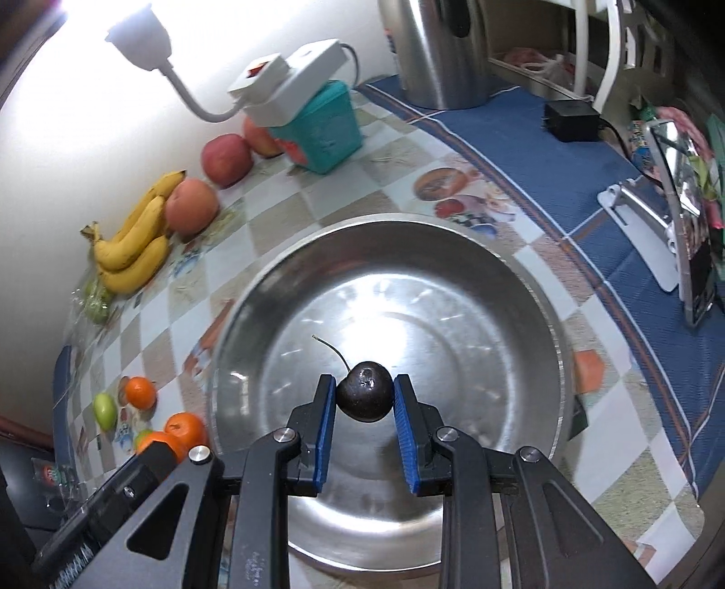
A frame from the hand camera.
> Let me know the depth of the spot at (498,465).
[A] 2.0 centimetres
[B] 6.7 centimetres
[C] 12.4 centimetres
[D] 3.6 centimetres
[B] 6.7 centimetres
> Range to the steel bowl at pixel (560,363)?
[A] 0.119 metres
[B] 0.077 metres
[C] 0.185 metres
[A] 0.119 metres
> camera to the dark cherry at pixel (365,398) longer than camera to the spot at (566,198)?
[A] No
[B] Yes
[A] No
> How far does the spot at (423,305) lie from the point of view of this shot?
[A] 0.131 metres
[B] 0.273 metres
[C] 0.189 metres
[C] 0.189 metres
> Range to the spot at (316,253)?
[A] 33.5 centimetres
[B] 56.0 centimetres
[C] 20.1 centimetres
[C] 20.1 centimetres
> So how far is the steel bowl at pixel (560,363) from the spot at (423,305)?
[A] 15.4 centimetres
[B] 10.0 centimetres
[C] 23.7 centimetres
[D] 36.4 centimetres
[B] 10.0 centimetres
